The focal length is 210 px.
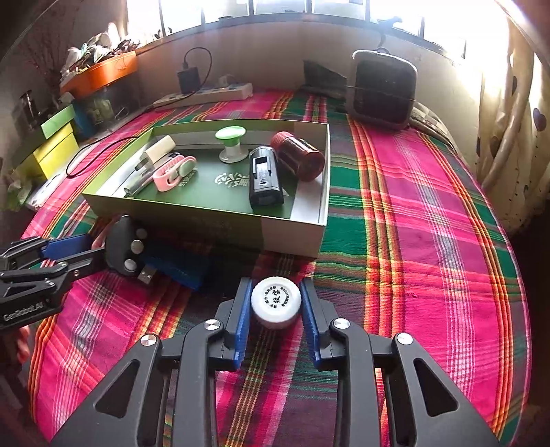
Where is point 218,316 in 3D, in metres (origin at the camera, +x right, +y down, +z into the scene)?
(-0.024, 0.037, 0.085)

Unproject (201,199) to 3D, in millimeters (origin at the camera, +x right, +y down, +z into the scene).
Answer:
(-67, -29, 186)

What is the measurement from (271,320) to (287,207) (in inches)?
3.90

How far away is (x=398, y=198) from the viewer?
0.603 ft

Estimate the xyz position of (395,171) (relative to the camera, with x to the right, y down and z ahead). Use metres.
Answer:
(0.143, -0.070, 0.213)

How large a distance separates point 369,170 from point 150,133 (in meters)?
0.294

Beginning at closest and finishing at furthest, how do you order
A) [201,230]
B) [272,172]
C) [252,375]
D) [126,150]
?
[252,375] → [201,230] → [272,172] → [126,150]

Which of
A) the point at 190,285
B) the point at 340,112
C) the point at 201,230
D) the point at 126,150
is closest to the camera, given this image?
the point at 190,285

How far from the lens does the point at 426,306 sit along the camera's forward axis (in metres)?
0.114

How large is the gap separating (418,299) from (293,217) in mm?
117

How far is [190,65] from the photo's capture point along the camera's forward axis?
1.395 ft

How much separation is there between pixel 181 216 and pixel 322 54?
1.627ft

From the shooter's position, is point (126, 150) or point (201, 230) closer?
point (201, 230)

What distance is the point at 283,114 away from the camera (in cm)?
31.0

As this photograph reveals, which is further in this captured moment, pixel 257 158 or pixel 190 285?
pixel 257 158

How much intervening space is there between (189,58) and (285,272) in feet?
2.060

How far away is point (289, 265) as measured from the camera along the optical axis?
0.143 metres

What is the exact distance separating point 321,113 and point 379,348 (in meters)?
0.368

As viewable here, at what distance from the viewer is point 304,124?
21.1 centimetres

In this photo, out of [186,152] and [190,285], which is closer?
[190,285]

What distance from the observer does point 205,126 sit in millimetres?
234

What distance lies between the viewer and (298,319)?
119 millimetres

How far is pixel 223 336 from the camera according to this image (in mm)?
74
